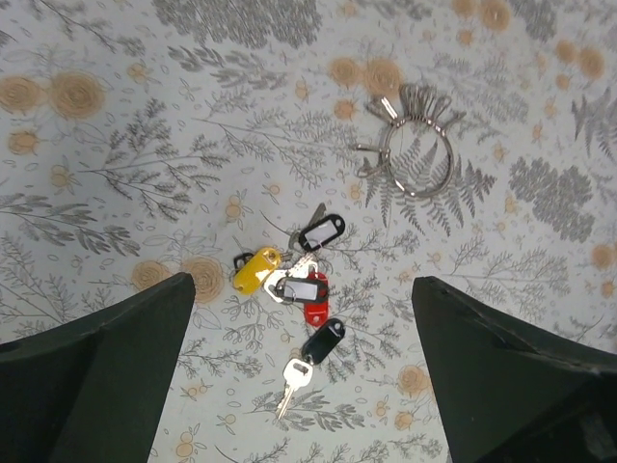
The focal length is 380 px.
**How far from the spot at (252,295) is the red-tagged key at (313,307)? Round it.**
6 cm.

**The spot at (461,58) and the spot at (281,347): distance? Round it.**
36 cm.

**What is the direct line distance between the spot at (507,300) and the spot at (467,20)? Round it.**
31 cm.

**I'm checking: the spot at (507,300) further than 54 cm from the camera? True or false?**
False.

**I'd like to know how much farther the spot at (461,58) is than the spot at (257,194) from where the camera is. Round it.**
7 cm.

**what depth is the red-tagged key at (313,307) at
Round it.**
34 cm.

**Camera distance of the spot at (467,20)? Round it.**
41 cm.

